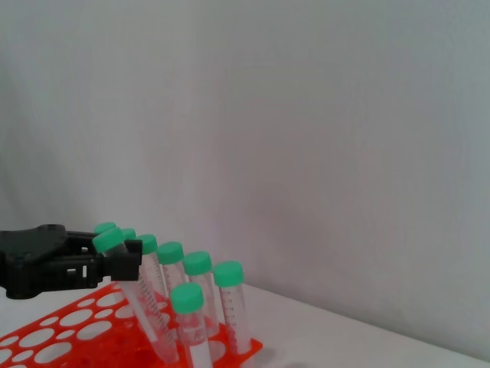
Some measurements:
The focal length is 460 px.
If the robot was trying to centre the test tube rack at (106, 339), did its aim overshoot to the left?
Options: yes | no
no
To push the test tube rack at (106, 339) off the farther of the photo's left and right edges, which side of it do I poke, right or left?
Options: right | left
left
